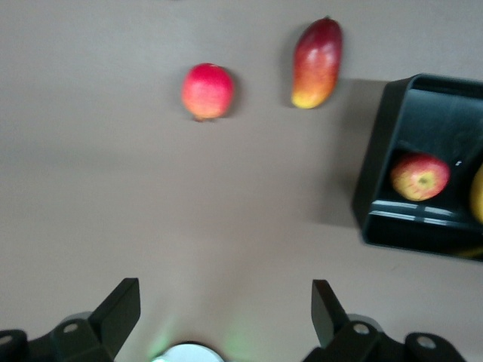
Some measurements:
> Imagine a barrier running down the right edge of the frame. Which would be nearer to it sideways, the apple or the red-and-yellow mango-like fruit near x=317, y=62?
the apple
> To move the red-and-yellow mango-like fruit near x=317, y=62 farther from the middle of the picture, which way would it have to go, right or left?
right
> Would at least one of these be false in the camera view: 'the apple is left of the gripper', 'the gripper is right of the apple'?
yes
